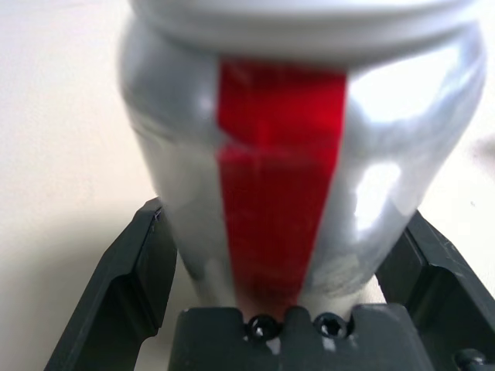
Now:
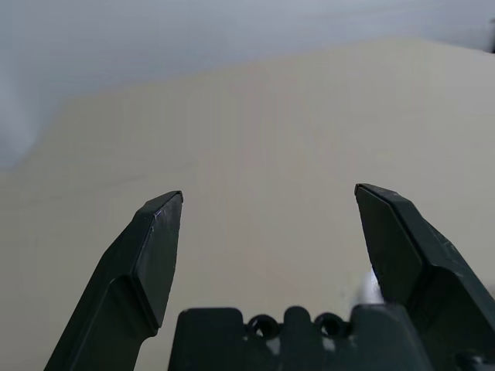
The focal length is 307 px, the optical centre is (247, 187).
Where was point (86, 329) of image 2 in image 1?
on the gripper
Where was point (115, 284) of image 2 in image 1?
on the gripper
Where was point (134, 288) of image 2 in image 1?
on the gripper
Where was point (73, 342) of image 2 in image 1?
on the gripper
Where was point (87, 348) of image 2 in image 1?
on the gripper
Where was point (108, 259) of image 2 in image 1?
on the gripper
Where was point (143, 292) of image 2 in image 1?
on the gripper
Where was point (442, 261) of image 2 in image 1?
on the gripper
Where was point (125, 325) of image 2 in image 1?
on the gripper
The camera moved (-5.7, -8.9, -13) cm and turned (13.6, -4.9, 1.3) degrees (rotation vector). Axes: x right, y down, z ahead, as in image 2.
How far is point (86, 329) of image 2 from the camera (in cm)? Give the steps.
Same point in image 1: it moves with the camera, so can't triangulate
Depth ≈ 6.7 cm
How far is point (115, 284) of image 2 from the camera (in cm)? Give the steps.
Same point in image 1: it moves with the camera, so can't triangulate
Depth ≈ 7.8 cm
